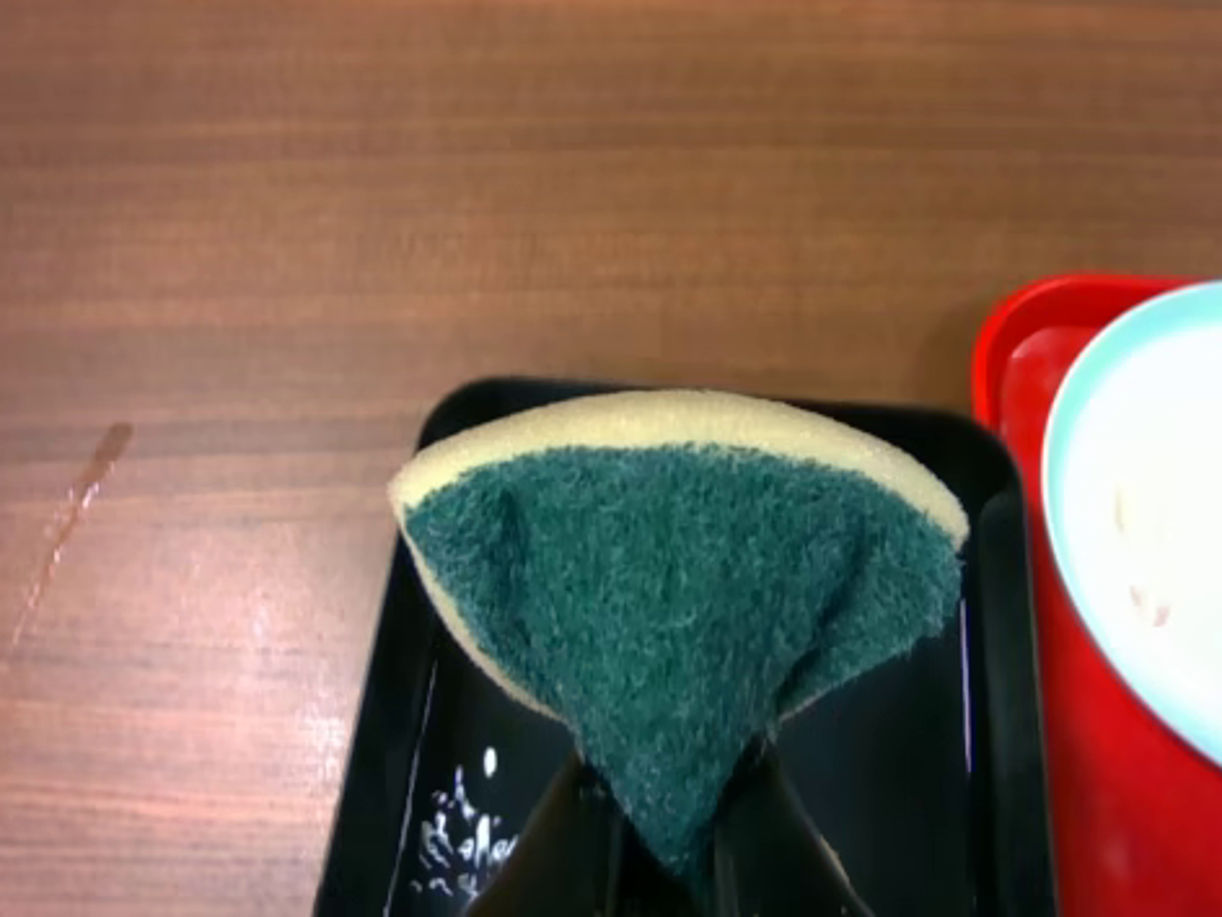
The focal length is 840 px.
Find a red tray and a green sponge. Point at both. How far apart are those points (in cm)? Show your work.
Red tray: at (1179, 843), depth ≈ 25.0 cm
Green sponge: at (684, 545), depth ≈ 7.5 cm
Difference across the image ≈ 18.6 cm
Depth difference = 25.0 - 7.5 = 17.5 cm
Straight-line distance = sqrt(difference across the image^2 + depth difference^2) = sqrt(18.6^2 + 17.5^2) = 25.5 cm
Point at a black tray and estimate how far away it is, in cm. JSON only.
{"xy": [915, 752], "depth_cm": 25.9}
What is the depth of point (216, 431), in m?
0.31
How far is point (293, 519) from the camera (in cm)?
29.6
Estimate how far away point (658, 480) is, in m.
0.07
